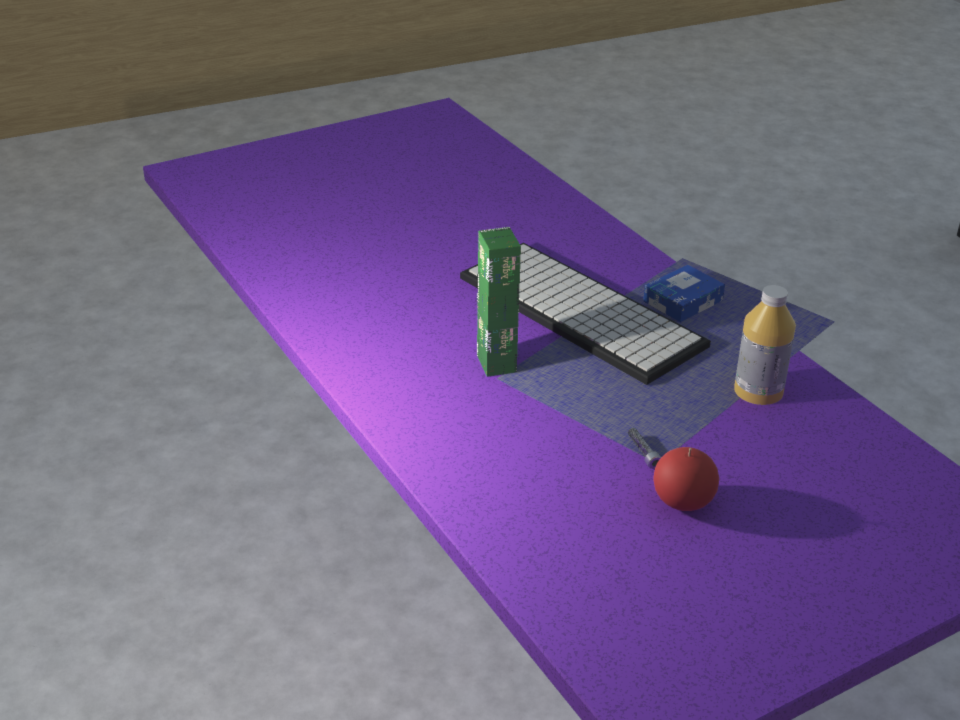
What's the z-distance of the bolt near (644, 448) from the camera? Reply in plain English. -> 1.53 m or so.
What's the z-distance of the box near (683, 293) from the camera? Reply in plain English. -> 1.79 m or so.
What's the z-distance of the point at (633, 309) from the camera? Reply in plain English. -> 1.78 m or so.
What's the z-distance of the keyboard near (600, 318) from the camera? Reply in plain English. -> 1.76 m or so.
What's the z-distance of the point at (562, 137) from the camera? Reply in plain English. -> 4.17 m or so.
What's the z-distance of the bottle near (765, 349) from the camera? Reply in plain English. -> 1.58 m or so.
